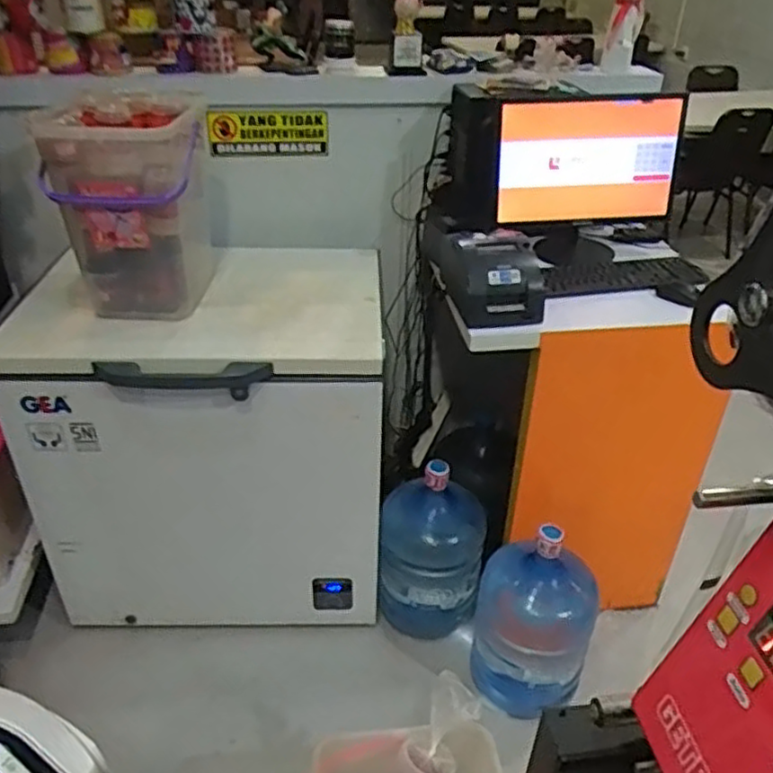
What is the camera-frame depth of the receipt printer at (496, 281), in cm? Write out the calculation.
Opposite edges: (437, 270), (544, 270)
Physical size parallel to the image plane ≈ 22.7 cm
Apparent size = 544 − 437 = 107 px
Focal length ≈ 690 px
Depth = focal length × physical size ÷ apparent size = 690 × 22.7 ÷ 107 = 146.4 cm
